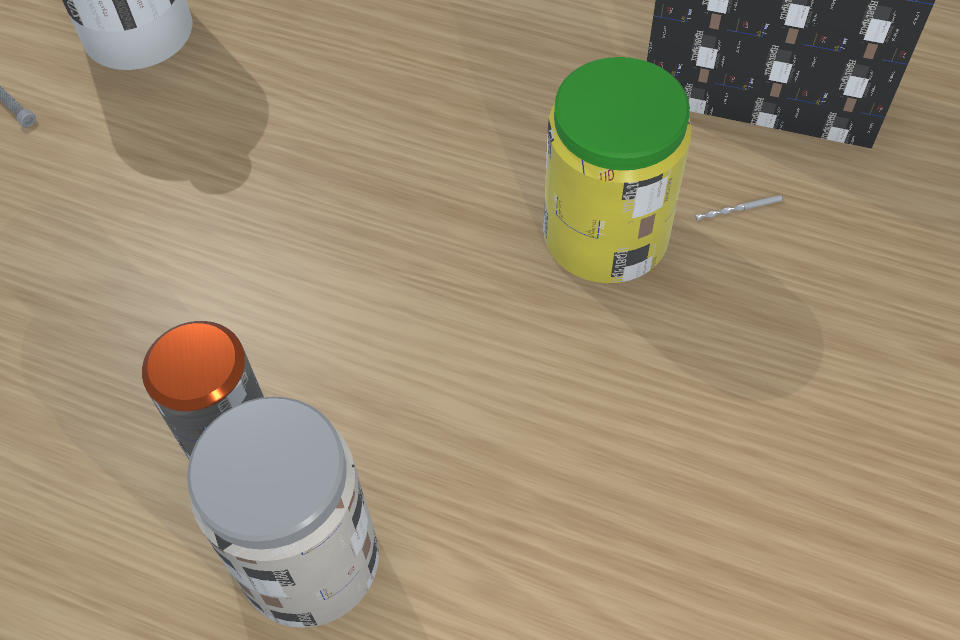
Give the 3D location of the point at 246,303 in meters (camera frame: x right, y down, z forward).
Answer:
(-0.158, -0.011, 0.737)

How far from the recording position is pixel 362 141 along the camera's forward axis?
809mm

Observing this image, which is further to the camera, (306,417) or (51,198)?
(51,198)

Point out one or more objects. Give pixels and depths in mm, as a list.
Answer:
- jar (614,168): 635 mm

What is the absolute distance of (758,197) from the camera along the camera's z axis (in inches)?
30.43

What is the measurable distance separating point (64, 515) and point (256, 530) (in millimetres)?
215

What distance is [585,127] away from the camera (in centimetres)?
63.6

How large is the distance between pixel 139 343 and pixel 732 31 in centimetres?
44.9

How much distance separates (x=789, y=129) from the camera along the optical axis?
0.800 meters

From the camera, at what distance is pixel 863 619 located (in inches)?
24.29

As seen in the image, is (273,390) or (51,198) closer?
(273,390)

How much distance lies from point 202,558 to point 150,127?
1.134ft

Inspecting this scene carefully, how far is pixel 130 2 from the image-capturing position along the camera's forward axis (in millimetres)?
800

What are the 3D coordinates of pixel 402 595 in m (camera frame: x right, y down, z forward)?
(-0.045, 0.159, 0.631)

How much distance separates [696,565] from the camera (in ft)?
2.085

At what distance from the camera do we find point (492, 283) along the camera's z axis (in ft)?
2.430

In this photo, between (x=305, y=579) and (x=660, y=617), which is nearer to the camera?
(x=305, y=579)

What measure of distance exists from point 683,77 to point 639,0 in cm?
12.3
